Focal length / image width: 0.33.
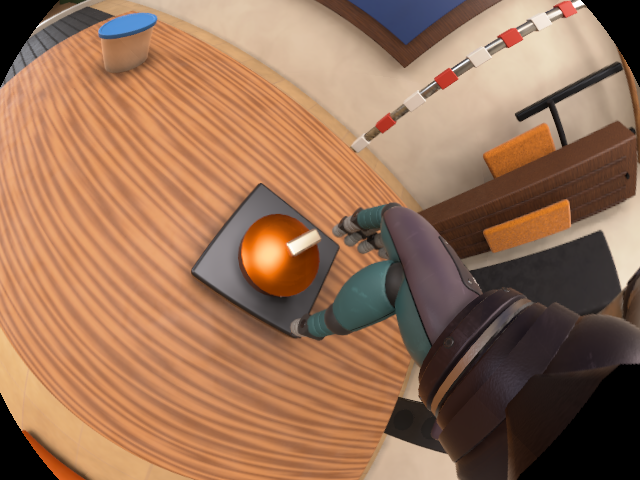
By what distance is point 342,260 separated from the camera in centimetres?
32.7

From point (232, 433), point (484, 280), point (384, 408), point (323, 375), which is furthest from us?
point (484, 280)

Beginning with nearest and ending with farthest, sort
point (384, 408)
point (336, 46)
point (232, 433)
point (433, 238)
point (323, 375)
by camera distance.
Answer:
point (433, 238) < point (232, 433) < point (323, 375) < point (384, 408) < point (336, 46)

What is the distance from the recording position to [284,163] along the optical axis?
31.8 centimetres

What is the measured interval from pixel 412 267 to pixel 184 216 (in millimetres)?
242

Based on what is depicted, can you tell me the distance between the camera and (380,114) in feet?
5.127

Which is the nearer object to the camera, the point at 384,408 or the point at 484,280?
the point at 384,408

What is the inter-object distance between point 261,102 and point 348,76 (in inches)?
61.26

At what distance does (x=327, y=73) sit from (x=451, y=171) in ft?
4.639

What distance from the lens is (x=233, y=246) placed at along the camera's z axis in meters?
0.214

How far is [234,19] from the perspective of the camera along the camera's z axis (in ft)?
3.639

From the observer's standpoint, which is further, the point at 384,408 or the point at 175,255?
the point at 384,408

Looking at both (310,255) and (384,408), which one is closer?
(310,255)

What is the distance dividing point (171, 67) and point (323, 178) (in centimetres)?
37.8

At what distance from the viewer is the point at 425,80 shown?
3.802 ft

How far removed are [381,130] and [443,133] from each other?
1.012m

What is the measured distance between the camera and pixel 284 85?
1539 mm

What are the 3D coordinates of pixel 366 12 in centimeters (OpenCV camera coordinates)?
(30.8, -150.8, 81.0)

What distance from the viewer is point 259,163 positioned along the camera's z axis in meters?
0.293

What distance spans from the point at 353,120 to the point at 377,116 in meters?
0.230

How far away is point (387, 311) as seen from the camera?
0.312 ft

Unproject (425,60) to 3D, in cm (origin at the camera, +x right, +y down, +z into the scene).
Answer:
(76.9, -130.8, 103.0)

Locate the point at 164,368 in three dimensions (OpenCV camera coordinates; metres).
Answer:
(-0.167, 0.138, 0.157)
